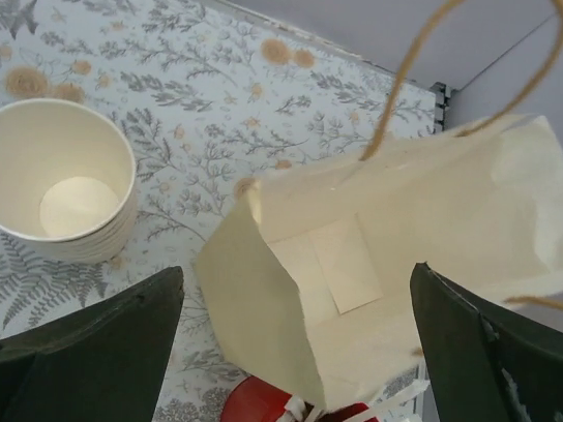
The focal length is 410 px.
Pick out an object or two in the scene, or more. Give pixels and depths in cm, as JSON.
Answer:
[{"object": "paper bag", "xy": [435, 219], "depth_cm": 37.2}]

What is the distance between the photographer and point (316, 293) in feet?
1.555

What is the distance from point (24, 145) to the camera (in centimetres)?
27.0

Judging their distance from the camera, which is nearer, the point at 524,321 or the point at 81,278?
the point at 524,321

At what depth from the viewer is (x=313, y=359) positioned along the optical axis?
181 millimetres

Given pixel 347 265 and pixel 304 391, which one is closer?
pixel 304 391

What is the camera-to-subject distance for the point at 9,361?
65 millimetres

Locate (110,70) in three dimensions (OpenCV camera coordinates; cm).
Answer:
(-19.4, -15.9, 47.4)

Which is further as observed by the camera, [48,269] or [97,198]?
[48,269]

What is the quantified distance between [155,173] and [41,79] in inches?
6.11

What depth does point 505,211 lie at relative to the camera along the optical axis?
0.301 m

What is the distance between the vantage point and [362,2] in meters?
0.517

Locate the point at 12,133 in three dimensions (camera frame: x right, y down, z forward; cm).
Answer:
(-16.6, -4.8, 25.8)

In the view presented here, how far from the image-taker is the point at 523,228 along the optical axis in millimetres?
292

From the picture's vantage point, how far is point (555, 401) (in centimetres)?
6.3

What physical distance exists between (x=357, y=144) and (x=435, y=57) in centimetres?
17.9

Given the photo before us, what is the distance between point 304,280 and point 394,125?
26.3 cm

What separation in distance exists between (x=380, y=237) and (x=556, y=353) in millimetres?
409
